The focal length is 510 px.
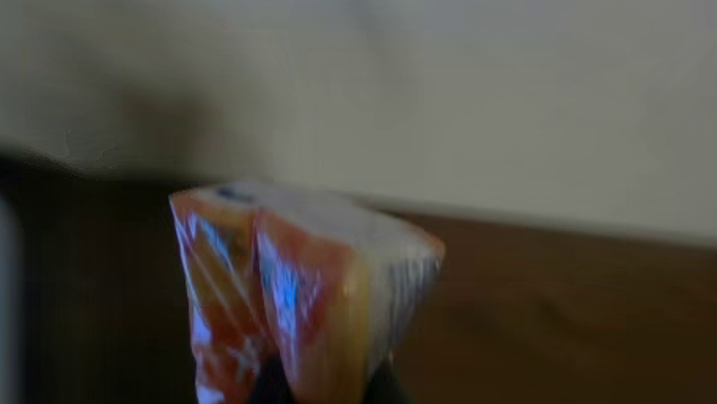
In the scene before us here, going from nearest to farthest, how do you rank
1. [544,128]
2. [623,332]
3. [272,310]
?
1. [272,310]
2. [544,128]
3. [623,332]

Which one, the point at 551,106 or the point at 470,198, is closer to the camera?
the point at 551,106

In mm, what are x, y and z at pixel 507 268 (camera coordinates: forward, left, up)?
(390, -110, -50)

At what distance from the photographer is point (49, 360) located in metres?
0.211

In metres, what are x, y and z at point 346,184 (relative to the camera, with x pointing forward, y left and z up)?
(0.313, 0.008, 0.010)

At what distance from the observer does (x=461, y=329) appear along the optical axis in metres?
0.339

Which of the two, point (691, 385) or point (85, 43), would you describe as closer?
point (85, 43)

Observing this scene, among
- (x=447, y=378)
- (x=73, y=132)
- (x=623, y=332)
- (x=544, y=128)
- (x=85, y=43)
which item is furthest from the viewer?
(x=623, y=332)

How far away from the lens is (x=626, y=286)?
1.504 feet

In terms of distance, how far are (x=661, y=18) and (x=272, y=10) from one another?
169 millimetres

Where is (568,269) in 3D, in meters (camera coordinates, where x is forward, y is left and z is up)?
(0.428, -0.170, -0.055)

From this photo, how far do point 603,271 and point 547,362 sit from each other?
126 mm

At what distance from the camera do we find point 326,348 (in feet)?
0.238

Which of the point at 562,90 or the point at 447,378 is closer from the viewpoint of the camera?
the point at 562,90

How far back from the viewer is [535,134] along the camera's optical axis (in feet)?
0.986

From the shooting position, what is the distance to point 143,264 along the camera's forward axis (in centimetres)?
25.3

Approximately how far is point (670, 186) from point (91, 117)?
405 millimetres

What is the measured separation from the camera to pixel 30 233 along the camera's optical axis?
232mm

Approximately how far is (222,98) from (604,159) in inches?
10.03

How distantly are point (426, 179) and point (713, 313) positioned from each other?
0.370 metres

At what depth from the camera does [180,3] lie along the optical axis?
6.88 inches

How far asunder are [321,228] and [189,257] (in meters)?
0.029

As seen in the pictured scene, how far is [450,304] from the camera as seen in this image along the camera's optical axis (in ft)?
1.131
